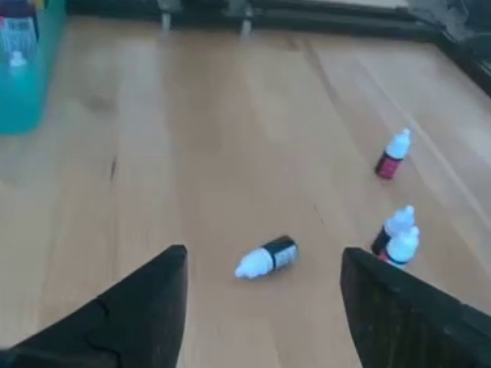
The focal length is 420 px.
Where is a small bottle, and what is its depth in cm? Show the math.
Position in the image: (272, 256)
Endpoints: (236, 274), (295, 245)
Size in pixels = sqrt((295 - 236)^2 + (274 - 245)^2) = 66 px
Real size ≈ 4.7 cm
Depth = focal length * real size / size in pixels = 420 * 4.7 / 66 = 29.9 cm
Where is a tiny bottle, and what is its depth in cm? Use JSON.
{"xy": [401, 221], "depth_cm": 30.4}
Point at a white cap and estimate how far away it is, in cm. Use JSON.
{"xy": [398, 148], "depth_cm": 38.0}
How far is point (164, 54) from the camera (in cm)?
49.9
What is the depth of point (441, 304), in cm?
7.4
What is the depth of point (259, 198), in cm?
35.3
